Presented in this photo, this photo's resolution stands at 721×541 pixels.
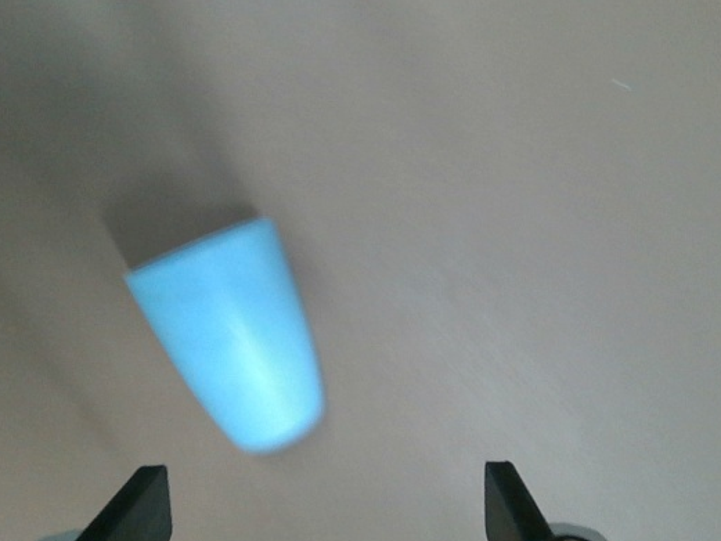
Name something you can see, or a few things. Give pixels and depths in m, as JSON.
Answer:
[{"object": "cup", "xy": [237, 350], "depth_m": 0.250}]

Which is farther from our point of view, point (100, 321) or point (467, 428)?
point (467, 428)

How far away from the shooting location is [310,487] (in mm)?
325

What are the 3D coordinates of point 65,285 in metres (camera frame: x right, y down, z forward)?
(-0.164, 0.008, 0.297)

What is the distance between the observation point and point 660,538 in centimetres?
34.7

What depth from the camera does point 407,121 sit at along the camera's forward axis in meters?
0.303

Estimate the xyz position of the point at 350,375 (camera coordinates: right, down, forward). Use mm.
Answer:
(-6, 63, 321)

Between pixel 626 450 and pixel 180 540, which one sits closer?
pixel 180 540

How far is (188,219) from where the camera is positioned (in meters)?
0.297

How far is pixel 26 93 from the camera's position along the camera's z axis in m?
0.281

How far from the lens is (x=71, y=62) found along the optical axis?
282mm

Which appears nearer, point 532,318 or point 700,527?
point 532,318

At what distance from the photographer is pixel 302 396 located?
27.9cm

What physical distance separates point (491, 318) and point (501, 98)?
0.129 meters

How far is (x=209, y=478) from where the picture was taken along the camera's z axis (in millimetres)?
319

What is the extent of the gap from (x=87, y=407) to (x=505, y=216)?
269 millimetres

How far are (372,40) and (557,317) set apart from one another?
0.643ft

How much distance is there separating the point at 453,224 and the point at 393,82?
88mm
